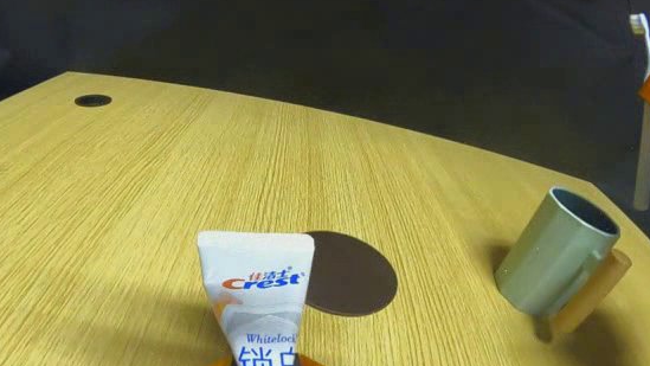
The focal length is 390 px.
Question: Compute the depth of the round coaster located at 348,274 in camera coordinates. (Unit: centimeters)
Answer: 32.4 cm

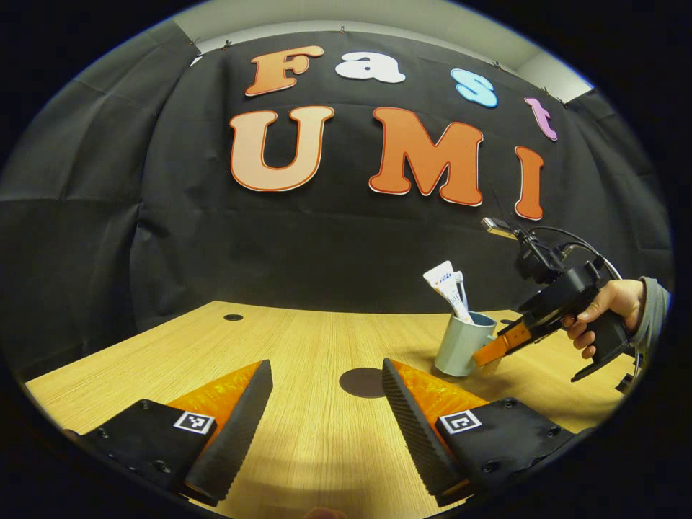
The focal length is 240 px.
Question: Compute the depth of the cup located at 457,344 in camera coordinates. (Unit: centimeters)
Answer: 32.2 cm

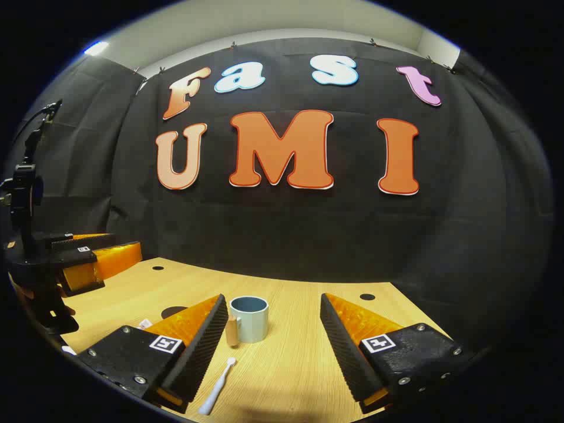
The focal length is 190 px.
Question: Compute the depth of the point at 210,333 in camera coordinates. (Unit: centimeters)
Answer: 8.9 cm

